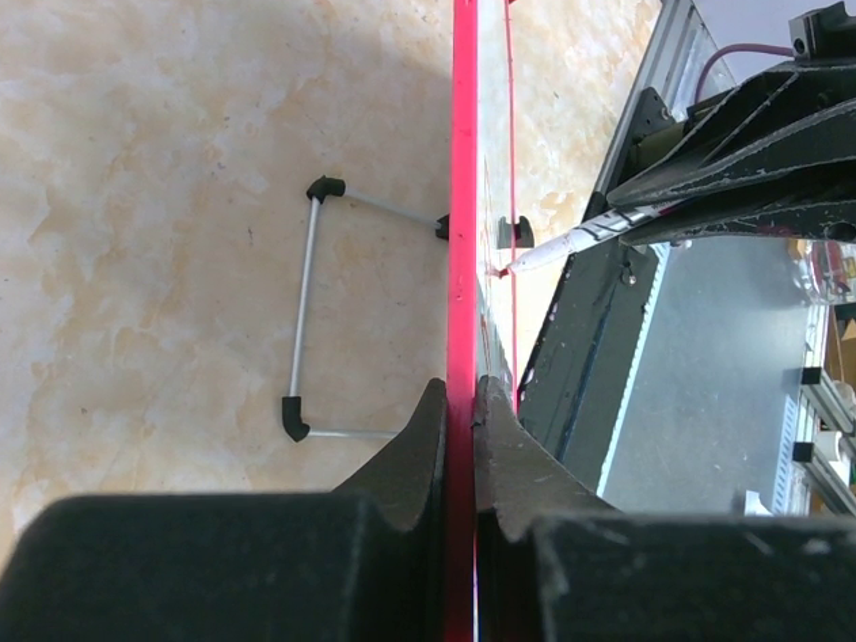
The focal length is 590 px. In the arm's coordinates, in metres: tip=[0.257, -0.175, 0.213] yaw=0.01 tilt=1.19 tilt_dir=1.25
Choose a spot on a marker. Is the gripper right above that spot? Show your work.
Marker: at (596, 231)
Where the gripper would land: (216, 413)
Gap right in the image: about 0.090 m
Gap up in the image: about 0.070 m
Image right, in the arm's axes = (cos(yaw), sin(yaw)) = (cos(0.01), sin(0.01)) = (1.000, 0.010)
Image up, in the arm's axes = (-sin(yaw), cos(yaw)) = (-0.010, 1.000)
Move = gap right * image right + gap up * image up = 0.090 * (1.000, 0.010) + 0.070 * (-0.010, 1.000) = (0.089, 0.071) m
New position = tip + move = (0.257, -0.175) + (0.089, 0.071) = (0.346, -0.104) m
Length of the move = sqrt(0.089^2 + 0.071^2) = 0.114 m
Lined up (within 0.02 m)? 0.114 >= 0.02, so no
